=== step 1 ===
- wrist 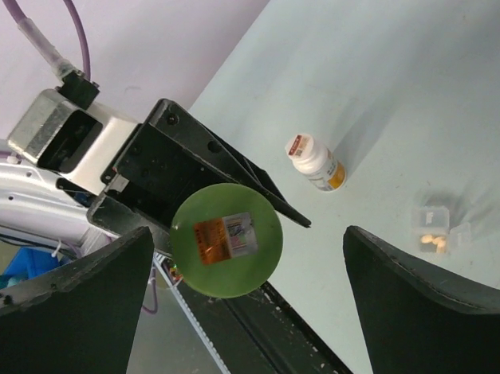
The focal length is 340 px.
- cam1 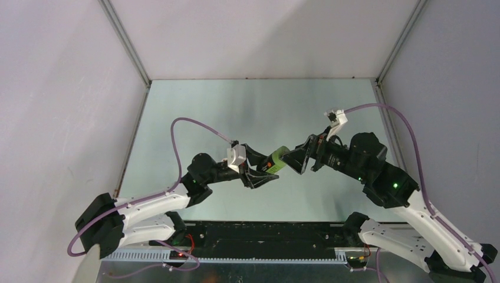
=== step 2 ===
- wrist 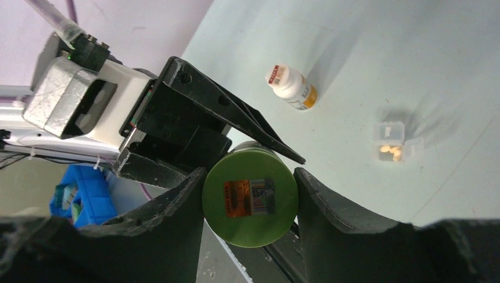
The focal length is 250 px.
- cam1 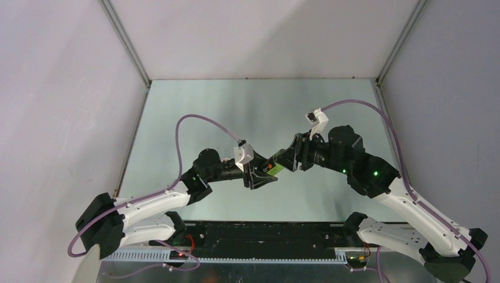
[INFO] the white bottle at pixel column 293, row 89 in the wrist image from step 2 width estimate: 0.048m
